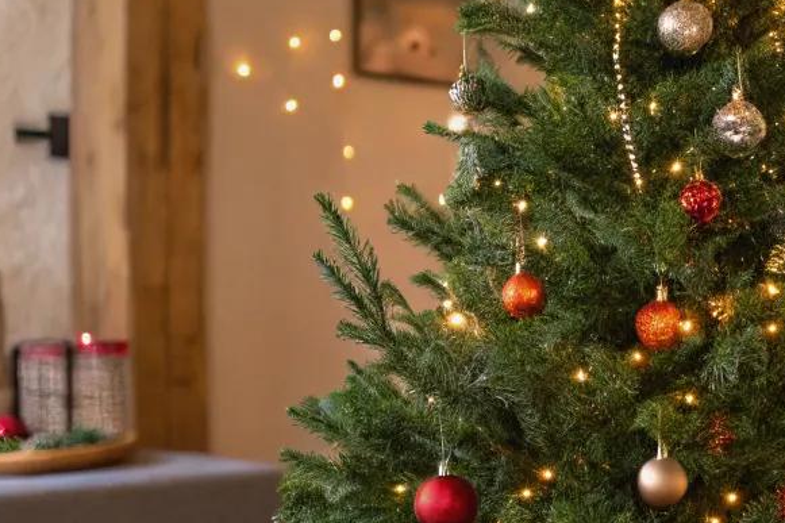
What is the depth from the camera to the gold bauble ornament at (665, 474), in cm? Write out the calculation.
Edge pixels: (681, 463), (642, 502)
True size across the view ≈ 5.0 cm
Apparent size = √((681 − 642)² + (502 − 463)²) = 55 px
Focal length ≈ 1710 px
Depth = focal length × true size ÷ apparent size = 1710 × 5.0 ÷ 55 = 155.5 cm
